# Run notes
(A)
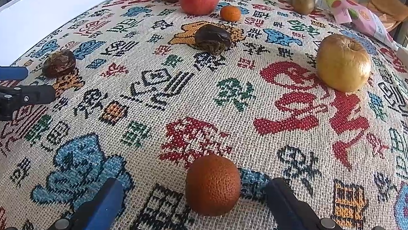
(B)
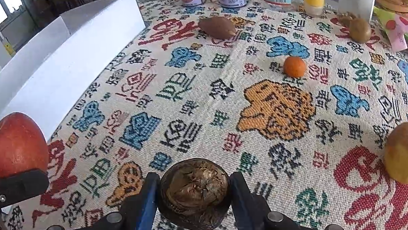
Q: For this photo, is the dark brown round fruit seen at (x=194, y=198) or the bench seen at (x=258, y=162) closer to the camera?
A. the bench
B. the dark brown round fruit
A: B. the dark brown round fruit
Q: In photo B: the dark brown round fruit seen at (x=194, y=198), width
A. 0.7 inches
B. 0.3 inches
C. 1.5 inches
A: C. 1.5 inches
